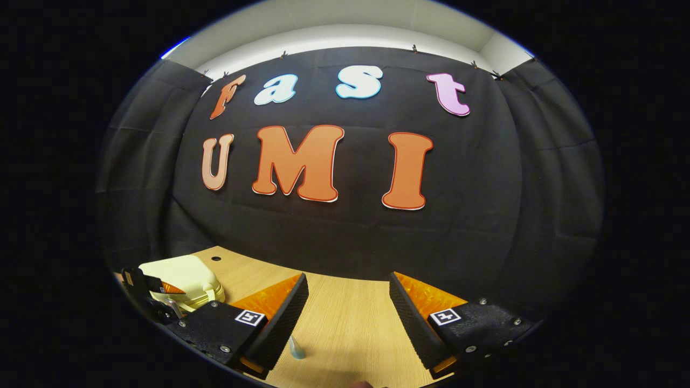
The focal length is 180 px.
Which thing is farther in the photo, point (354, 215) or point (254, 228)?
point (254, 228)

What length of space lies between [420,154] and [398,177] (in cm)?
11.7

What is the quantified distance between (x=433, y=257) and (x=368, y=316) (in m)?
0.340

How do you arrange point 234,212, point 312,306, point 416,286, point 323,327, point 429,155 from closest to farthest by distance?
point 416,286 → point 323,327 → point 312,306 → point 429,155 → point 234,212

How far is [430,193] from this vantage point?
0.536 meters

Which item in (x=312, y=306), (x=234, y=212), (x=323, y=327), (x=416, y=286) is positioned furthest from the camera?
(x=234, y=212)

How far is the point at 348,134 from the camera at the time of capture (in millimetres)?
550

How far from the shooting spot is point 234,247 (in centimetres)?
69.6

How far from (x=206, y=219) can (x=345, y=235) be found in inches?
28.66

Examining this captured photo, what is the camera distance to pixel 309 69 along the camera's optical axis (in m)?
0.565

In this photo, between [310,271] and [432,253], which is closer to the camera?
[432,253]

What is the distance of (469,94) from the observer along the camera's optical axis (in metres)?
0.461

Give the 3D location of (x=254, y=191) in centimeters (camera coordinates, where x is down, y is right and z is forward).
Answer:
(-3.1, -36.8, 62.0)

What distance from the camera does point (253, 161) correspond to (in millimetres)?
608

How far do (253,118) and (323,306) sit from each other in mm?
874

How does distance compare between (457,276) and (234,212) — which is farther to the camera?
(234,212)

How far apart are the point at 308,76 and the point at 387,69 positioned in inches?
13.34

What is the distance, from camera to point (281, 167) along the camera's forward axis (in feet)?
1.927

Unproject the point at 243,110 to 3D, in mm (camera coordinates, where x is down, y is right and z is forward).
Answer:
(-479, -495, 618)

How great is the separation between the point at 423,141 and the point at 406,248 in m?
0.428

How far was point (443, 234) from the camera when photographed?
1.796 feet

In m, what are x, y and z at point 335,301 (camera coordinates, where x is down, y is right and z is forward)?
(0.395, -0.038, 0.491)

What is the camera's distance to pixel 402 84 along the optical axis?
1.654 ft
